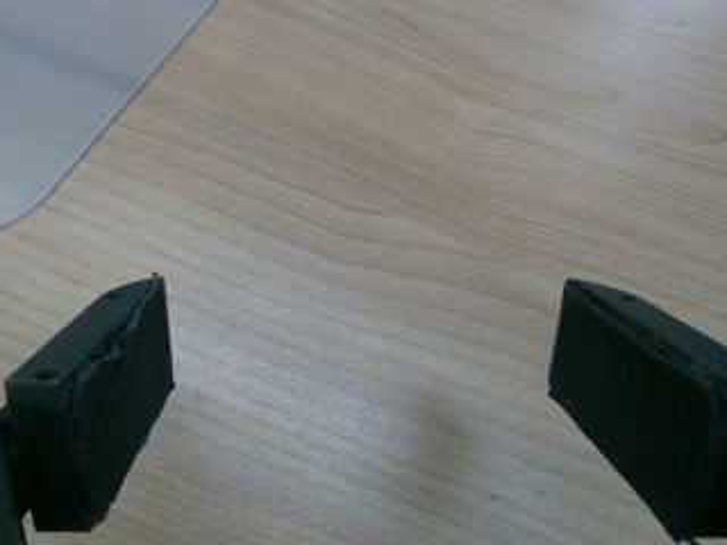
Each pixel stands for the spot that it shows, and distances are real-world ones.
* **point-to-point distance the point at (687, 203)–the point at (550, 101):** 6.0 cm.
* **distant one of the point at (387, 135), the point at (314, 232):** The point at (387, 135).
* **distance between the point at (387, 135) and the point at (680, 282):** 10.5 cm.
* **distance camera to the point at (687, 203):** 18.3 cm.
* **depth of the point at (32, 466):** 5.8 cm.
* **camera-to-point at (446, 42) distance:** 19.9 cm.
